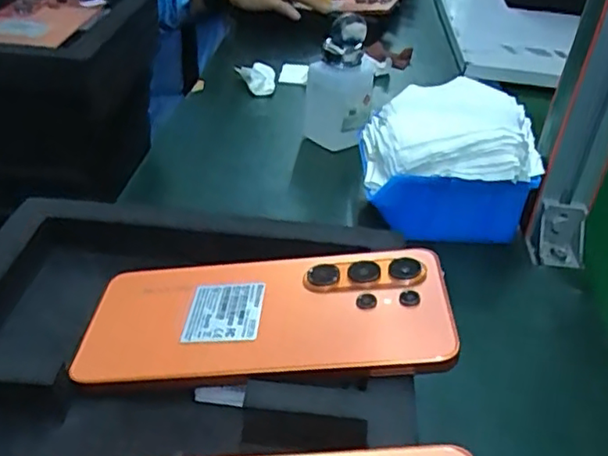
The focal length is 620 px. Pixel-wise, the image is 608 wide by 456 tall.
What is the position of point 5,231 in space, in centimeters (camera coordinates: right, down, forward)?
(-17.4, 0.2, 36.2)

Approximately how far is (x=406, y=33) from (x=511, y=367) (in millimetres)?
733

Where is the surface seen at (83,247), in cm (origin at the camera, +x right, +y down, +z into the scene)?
(-12.6, 1.1, 35.6)

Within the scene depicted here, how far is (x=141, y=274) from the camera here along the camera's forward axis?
32.5 cm

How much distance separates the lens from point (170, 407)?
0.898 ft

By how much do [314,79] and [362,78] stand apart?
0.170 ft

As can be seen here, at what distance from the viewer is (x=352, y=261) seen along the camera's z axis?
1.021 feet

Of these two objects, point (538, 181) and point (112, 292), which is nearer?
point (112, 292)

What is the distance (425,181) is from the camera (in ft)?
1.549

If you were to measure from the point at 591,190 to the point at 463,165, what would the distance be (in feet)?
0.359

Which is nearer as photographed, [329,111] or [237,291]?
[237,291]

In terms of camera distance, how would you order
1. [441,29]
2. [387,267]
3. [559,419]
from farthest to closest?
[441,29]
[559,419]
[387,267]

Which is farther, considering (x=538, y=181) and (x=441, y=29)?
(x=441, y=29)

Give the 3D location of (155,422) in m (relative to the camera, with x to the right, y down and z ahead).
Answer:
(-0.064, 0.084, 0.270)

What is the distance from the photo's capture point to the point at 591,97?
441 mm

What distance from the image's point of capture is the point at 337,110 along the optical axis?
2.047 ft

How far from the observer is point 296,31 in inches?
38.86

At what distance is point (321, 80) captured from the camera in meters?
0.619

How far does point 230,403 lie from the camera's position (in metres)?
0.275

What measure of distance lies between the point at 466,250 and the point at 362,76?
207 mm

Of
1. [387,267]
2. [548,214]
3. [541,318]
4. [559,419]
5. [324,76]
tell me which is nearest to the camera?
[387,267]

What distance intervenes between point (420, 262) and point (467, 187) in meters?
0.182

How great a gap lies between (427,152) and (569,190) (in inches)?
4.79
